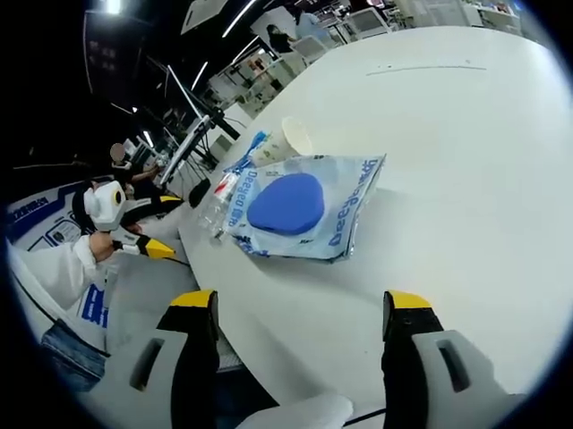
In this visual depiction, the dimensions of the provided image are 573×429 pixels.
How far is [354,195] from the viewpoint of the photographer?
137mm

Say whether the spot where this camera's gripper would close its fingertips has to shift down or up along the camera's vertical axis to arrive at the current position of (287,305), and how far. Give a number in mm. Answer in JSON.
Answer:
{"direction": "down", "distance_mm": 42}

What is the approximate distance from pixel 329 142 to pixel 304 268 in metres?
0.19

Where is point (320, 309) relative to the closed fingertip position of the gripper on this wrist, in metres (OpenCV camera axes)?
(0.010, 0.035, 0.024)

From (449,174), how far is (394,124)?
114 millimetres

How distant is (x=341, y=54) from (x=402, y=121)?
0.70m

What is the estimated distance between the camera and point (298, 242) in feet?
0.54

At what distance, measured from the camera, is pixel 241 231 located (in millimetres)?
226

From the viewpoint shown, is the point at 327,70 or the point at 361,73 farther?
the point at 327,70

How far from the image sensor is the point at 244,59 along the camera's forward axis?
3764 mm

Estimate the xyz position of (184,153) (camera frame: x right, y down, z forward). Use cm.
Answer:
(-36.4, -18.3, 52.3)

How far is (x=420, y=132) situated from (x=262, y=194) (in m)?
0.21

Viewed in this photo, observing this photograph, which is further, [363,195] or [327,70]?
[327,70]

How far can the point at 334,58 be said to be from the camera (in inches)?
24.08

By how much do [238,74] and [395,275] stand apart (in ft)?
18.22

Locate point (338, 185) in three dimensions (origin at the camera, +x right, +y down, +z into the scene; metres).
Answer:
(0.040, -0.022, 0.171)

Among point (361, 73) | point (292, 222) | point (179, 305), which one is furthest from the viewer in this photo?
point (361, 73)

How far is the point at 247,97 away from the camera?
4.07 metres

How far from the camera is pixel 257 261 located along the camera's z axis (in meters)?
0.23

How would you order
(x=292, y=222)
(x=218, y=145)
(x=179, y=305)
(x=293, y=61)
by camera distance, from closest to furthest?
(x=179, y=305) → (x=292, y=222) → (x=218, y=145) → (x=293, y=61)

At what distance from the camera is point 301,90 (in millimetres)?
544

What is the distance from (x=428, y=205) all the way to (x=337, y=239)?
0.307ft

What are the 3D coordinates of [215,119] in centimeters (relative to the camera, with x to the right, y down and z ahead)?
(-32.5, -36.2, 65.0)

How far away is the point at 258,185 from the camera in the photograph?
0.872 feet

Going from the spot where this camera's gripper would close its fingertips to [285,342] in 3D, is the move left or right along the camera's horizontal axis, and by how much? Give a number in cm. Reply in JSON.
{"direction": "left", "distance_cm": 2.2}

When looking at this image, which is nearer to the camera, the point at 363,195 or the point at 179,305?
the point at 179,305

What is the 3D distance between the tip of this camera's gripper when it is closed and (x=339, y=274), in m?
0.04
